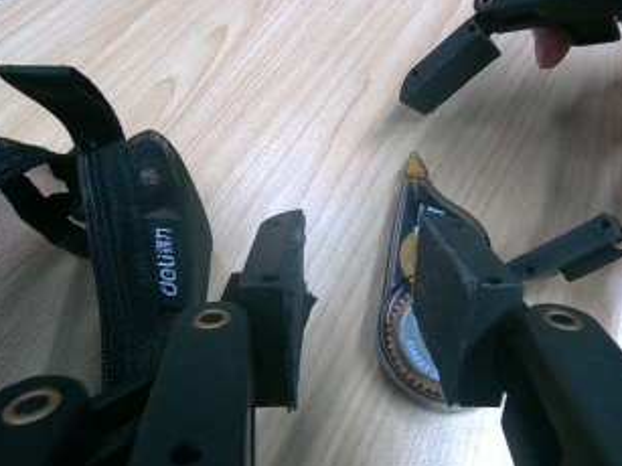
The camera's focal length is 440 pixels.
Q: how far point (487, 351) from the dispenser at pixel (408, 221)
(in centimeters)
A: Approx. 9.9 centimeters.
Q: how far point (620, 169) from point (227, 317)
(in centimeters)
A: Approx. 19.7 centimeters.
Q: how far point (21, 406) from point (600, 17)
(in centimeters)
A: Approx. 18.9 centimeters.
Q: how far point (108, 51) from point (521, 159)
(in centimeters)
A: Approx. 22.8 centimeters.
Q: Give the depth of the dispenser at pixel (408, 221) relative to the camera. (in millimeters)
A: Approx. 173 millimeters.
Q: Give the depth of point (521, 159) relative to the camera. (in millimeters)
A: Approx. 197 millimeters.
